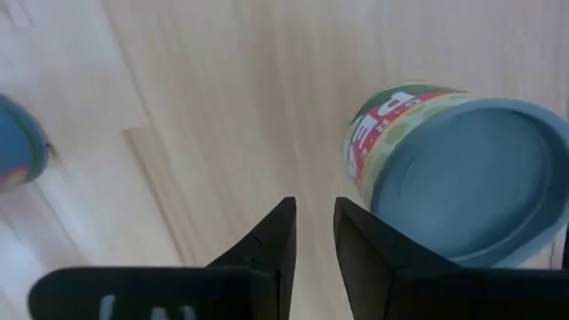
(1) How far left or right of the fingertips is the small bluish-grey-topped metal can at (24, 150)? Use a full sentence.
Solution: Relative to the jaws, the side-to-side position of the small bluish-grey-topped metal can at (24, 150) is 168 mm left.
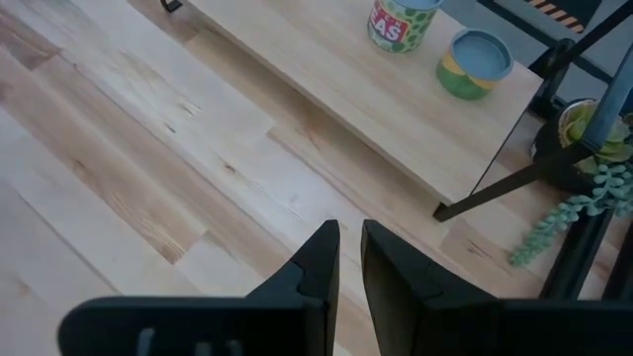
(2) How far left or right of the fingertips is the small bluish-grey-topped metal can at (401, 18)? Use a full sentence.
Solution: Relative to the jaws, the side-to-side position of the small bluish-grey-topped metal can at (401, 18) is 70 mm right.
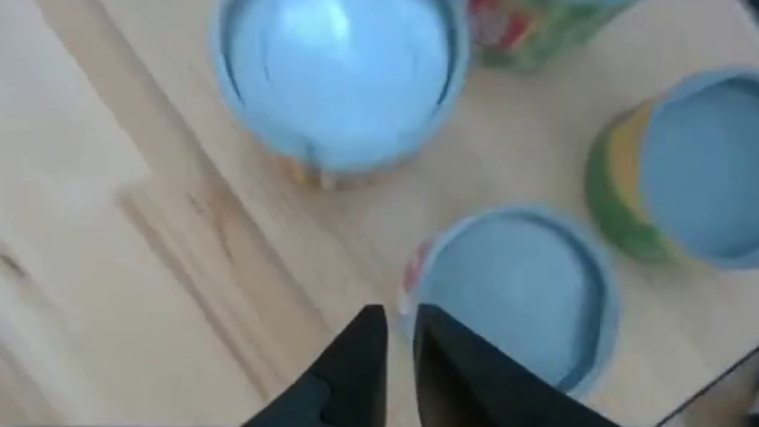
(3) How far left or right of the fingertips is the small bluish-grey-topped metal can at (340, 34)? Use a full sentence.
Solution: Relative to the jaws, the side-to-side position of the small bluish-grey-topped metal can at (340, 34) is 13 mm left.
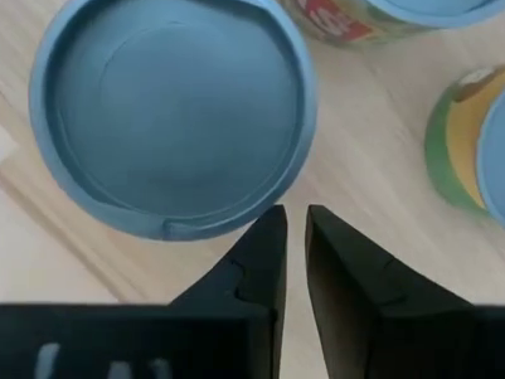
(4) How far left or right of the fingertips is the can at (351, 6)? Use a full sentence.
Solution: Relative to the jaws, the side-to-side position of the can at (351, 6) is 14 mm right.
